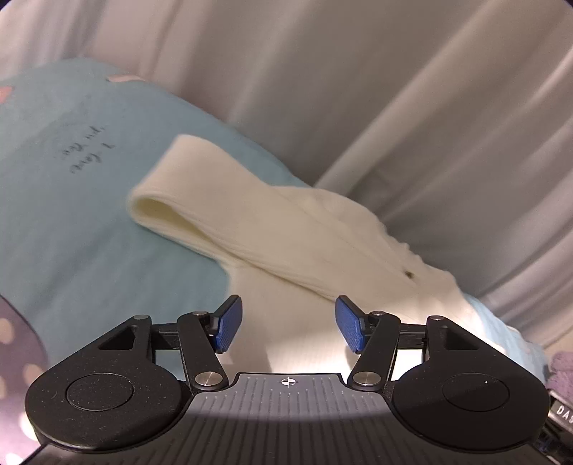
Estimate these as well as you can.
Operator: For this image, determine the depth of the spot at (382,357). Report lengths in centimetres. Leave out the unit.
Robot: 6.9
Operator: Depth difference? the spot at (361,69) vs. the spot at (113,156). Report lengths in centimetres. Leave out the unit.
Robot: 8.7
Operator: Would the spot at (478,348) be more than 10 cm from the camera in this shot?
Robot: no
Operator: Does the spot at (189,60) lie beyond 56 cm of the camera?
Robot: no
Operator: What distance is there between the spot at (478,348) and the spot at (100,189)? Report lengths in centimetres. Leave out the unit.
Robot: 27.0
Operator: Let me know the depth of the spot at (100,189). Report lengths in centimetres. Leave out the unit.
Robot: 19.2
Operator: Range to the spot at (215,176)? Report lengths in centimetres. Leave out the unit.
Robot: 22.3
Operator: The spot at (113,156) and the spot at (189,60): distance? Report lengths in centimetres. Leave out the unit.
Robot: 23.7
